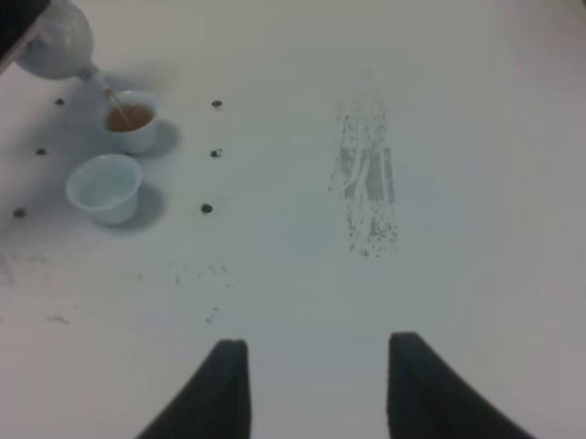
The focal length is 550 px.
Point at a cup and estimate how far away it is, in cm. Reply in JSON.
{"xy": [103, 187], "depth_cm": 46.9}
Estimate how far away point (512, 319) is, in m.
0.405
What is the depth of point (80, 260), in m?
0.451
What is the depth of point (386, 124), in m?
0.541
